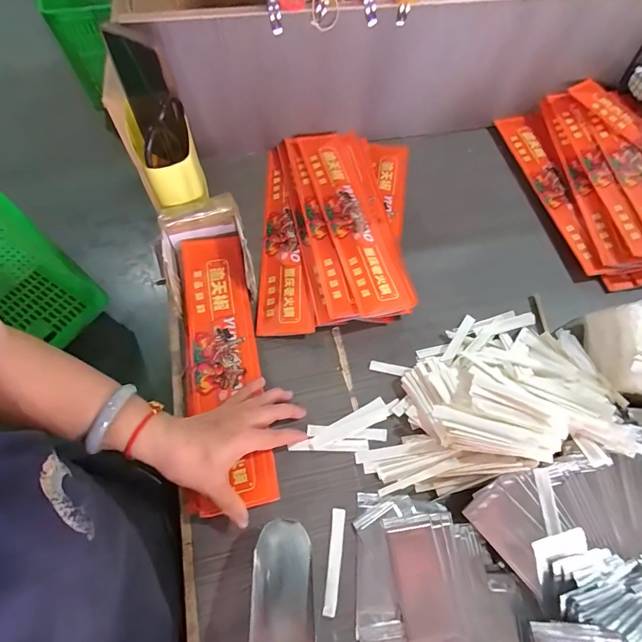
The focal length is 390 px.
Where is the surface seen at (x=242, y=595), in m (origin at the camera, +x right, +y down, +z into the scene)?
(-0.076, 0.266, 0.377)

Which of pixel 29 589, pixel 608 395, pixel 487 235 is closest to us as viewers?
pixel 29 589

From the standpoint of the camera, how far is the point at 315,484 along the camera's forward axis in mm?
422

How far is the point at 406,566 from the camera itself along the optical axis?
15.05 inches

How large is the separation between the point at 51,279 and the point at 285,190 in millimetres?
1044

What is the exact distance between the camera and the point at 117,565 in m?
0.272

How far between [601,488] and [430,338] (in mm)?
234

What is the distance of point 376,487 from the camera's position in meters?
0.421

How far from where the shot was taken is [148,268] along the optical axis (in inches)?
51.12

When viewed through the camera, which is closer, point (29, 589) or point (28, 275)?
point (29, 589)

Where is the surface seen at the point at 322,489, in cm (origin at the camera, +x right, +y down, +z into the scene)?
(0.2, 18.4, 42.0)

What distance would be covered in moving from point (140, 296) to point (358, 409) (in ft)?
3.544

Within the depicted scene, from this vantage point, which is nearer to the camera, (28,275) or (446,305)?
(446,305)

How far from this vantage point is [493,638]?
351 mm

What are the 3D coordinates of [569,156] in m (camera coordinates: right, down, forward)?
(0.402, -0.266, 0.610)

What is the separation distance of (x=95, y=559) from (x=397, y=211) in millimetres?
536

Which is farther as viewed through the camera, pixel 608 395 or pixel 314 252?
pixel 314 252

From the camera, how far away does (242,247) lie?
1.624 feet

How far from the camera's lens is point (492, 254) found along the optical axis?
0.569 meters

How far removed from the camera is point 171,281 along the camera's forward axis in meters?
0.489

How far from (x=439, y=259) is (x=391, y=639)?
45.3cm

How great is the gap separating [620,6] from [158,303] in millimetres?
1247

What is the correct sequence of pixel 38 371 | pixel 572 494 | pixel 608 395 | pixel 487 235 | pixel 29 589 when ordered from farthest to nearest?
pixel 487 235
pixel 608 395
pixel 572 494
pixel 38 371
pixel 29 589
